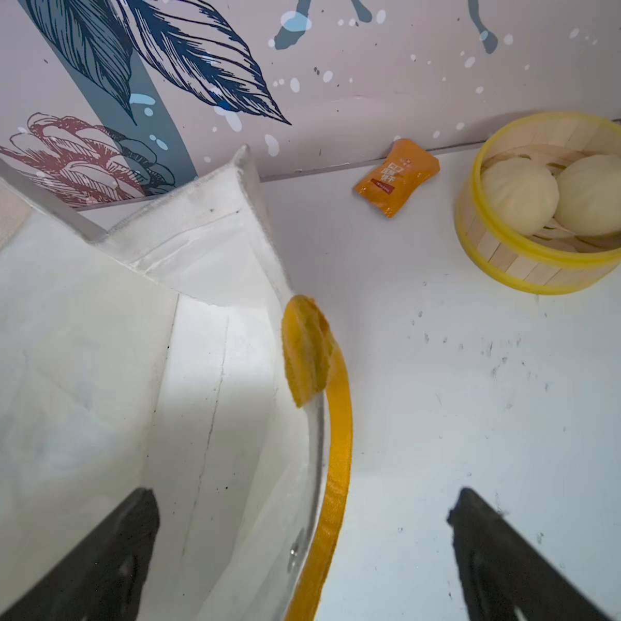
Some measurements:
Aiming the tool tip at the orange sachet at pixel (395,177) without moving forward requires 11.3 centimetres to the right and 3.1 centimetres up.
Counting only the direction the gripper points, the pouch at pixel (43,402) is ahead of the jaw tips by 13.2 centimetres.
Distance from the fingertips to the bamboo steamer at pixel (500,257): 33.1 centimetres.
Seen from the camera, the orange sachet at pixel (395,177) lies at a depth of 41.9 centimetres.
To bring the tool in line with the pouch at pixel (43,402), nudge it left.
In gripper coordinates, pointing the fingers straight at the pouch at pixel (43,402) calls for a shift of 18.6 centimetres to the left and 8.2 centimetres down.
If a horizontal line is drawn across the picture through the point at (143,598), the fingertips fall above it.
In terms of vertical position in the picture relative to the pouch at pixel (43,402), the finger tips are further down.
